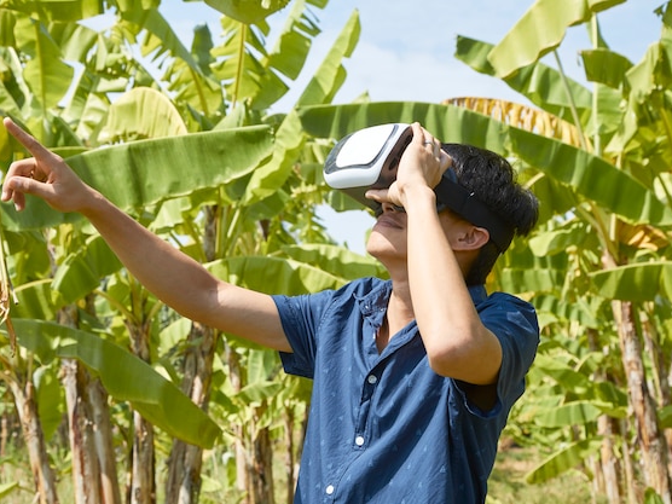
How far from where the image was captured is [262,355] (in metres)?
10.4

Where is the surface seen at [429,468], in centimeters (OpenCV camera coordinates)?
(19, 44, 209)

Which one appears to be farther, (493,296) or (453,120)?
(453,120)

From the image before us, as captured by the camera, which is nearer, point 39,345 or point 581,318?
point 39,345

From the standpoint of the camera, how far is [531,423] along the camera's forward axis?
56.6ft

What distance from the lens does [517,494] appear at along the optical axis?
657 inches

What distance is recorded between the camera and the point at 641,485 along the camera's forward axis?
508 inches

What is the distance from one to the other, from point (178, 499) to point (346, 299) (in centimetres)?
402

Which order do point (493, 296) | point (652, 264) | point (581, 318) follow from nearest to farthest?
1. point (493, 296)
2. point (652, 264)
3. point (581, 318)

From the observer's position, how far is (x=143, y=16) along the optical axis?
6470 mm

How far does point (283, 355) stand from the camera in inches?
106

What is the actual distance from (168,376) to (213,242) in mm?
954

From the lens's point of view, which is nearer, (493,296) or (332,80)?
(493,296)

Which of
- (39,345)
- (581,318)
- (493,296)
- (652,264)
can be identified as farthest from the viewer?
(581,318)

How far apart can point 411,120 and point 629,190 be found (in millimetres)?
1365

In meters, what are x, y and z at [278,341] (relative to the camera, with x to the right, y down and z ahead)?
(-0.15, 0.23, 2.60)

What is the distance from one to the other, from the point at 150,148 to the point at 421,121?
1825mm

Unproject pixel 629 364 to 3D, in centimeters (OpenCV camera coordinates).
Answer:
(213, 82, 750)

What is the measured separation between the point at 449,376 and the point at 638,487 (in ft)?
36.2

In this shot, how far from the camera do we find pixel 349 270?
700 cm

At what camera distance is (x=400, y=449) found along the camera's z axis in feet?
7.13

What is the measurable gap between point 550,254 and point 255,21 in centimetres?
521

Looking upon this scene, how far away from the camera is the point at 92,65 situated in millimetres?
6934
